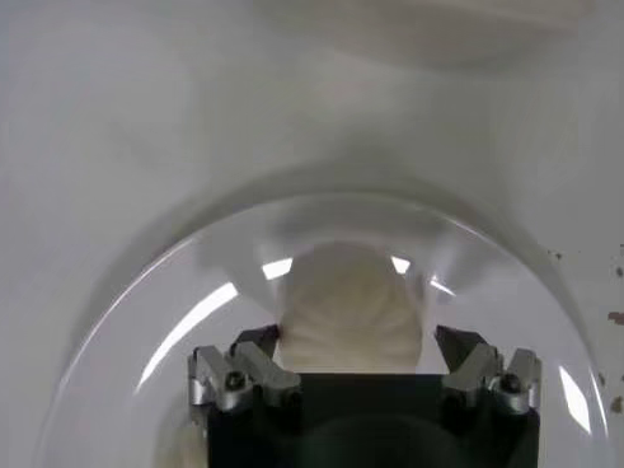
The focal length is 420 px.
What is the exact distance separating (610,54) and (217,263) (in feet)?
0.916

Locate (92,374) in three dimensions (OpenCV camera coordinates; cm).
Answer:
(-11.2, 7.2, 21.9)

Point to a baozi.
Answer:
(350,304)

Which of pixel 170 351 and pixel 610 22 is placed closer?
pixel 170 351

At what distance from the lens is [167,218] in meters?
0.246

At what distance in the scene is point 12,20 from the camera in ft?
0.807

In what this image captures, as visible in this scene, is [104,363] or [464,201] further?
[464,201]

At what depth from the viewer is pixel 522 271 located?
232 mm

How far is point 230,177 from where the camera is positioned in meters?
0.248

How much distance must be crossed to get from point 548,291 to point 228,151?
0.668 feet

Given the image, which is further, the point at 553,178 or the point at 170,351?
the point at 553,178

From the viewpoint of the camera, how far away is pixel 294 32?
25.0 cm

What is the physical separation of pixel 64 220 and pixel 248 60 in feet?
0.461

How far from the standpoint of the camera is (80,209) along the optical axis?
9.64 inches

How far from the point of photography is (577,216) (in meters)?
0.255

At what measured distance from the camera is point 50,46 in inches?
9.70

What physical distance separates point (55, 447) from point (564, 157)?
333 mm

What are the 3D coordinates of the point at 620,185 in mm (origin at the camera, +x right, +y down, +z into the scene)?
(201, -32, 256)
